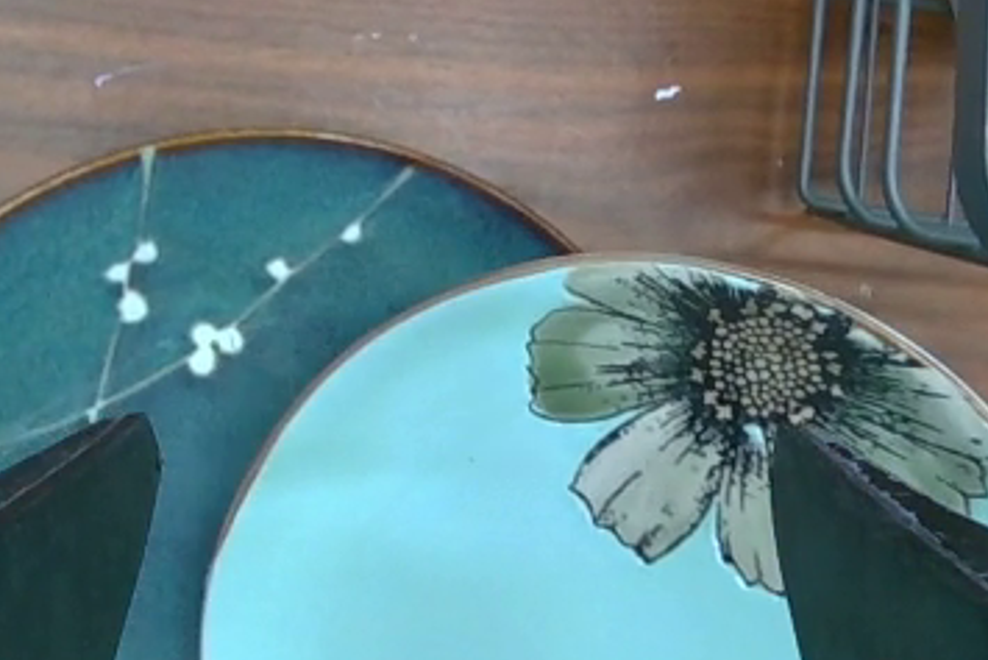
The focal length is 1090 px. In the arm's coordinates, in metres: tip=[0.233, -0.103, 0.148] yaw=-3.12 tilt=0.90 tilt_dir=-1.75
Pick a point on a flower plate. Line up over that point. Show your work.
Flower plate: pixel (502, 619)
Going straight down, the gripper lands at: (371, 389)
Error right in the image ≈ 0.033 m
Error up in the image ≈ -0.056 m
Image right, in the arm's axes = (cos(yaw), sin(yaw)) = (cos(-3.12), sin(-3.12)) = (-1.000, -0.022)
Image up, in the arm's axes = (-sin(yaw), cos(yaw)) = (0.022, -1.000)
Move = error right × image right + error up × image up = 0.033 × (-1.000, -0.022) + (-0.056) × (0.022, -1.000) = (-0.034, 0.055) m
Target = tip + move = (0.233, -0.103) + (-0.034, 0.055) = (0.199, -0.048) m
Distance to move = √((-0.034)² + 0.055²) = 0.065 m
Lined up to begin with (within 0.02 m)? 0.065 ≥ 0.02, so no
